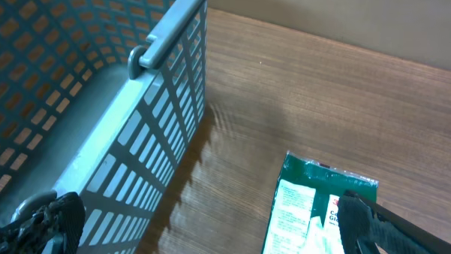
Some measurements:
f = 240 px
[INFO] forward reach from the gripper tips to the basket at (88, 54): 37.2 centimeters
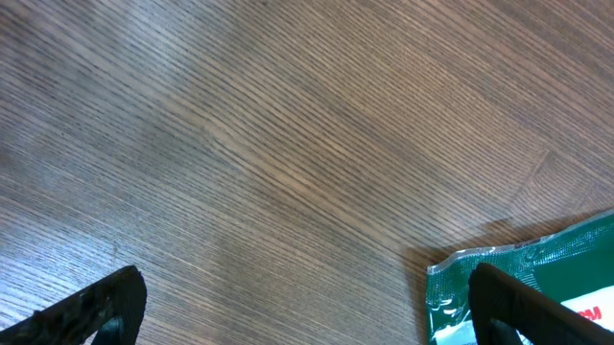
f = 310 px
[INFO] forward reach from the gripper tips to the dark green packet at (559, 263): 6.3 centimeters
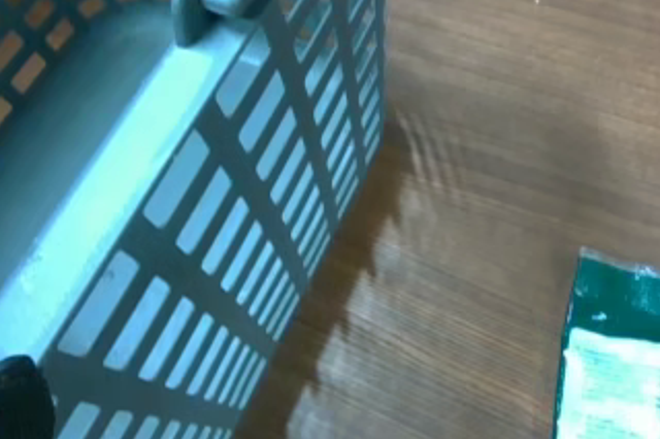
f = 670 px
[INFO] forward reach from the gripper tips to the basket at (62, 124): 33.7 centimeters
